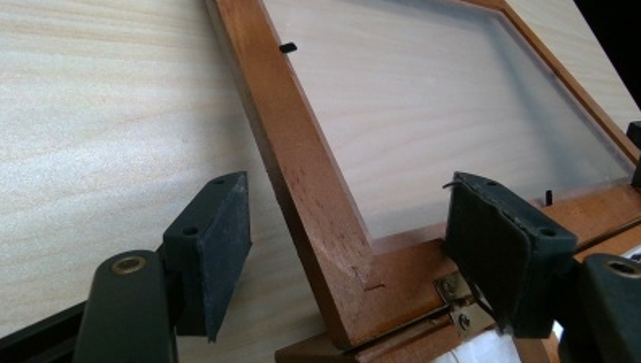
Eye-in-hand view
Query: the camera and pixel (318,320) more than 200 mm apart?
Result: No
Query: What is the distance between the camera and pixel (175,128)? A rough figure will do.
Result: 127 mm
Query: Distance from pixel (318,320) to pixel (210,300)? A rough figure will do.
Result: 66 mm
Query: Work out how far pixel (326,196) is from pixel (443,237). A rough figure will do.
Result: 33 mm
Query: is pixel (210,300) more distant from the lens than pixel (73,133)
Result: No
Query: Pixel (326,196) — depth? A rough figure will do.
Result: 97 mm
Query: Depth reading at pixel (97,234)? A rough figure will do.
Result: 103 mm
